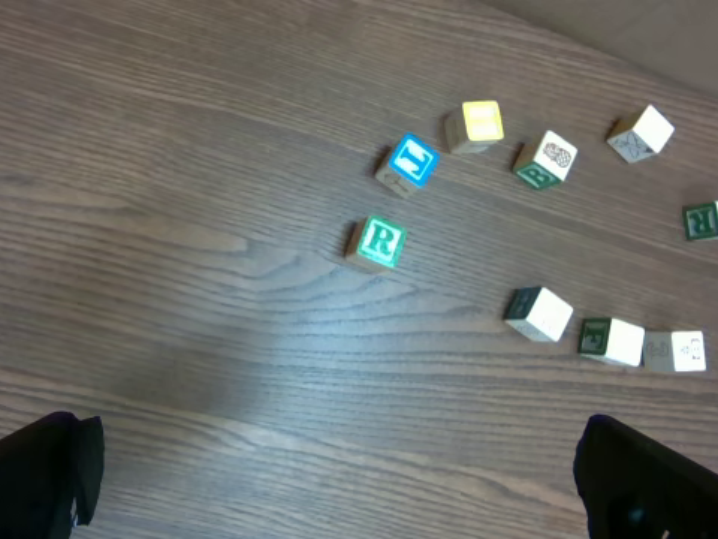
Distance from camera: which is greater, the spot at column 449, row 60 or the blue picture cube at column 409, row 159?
spot at column 449, row 60

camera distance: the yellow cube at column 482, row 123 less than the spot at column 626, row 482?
No.

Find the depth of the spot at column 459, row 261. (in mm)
387

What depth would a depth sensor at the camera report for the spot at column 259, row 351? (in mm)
333

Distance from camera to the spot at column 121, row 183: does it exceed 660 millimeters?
No.

